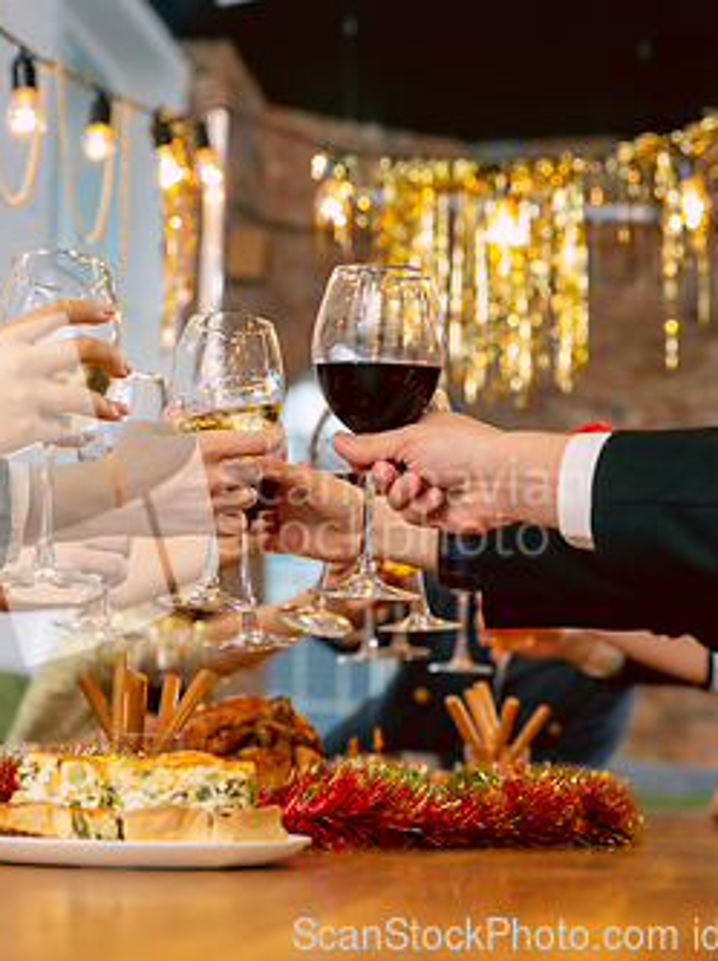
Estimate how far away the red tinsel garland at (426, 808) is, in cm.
103.8
